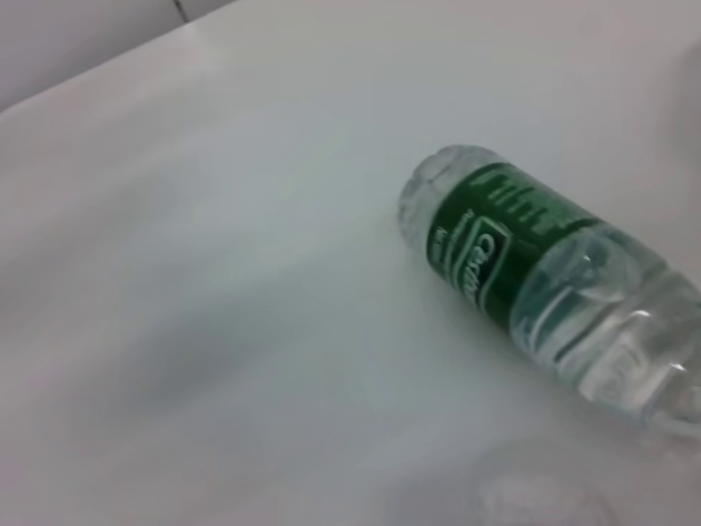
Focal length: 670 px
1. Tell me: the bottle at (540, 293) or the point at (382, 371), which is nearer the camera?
The bottle at (540, 293)
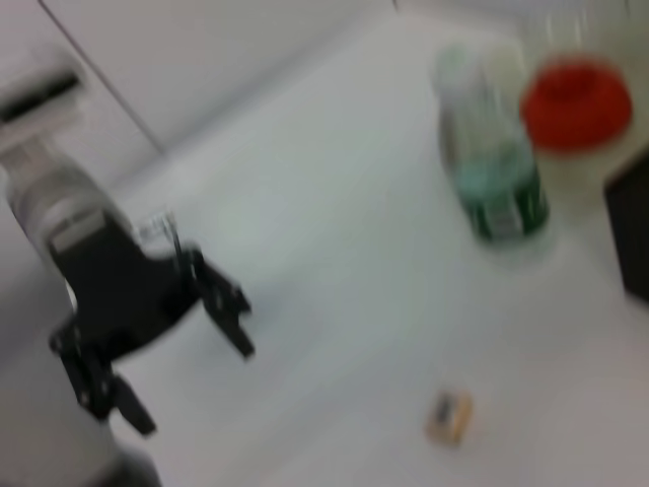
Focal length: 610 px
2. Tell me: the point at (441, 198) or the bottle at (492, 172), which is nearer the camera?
The bottle at (492, 172)
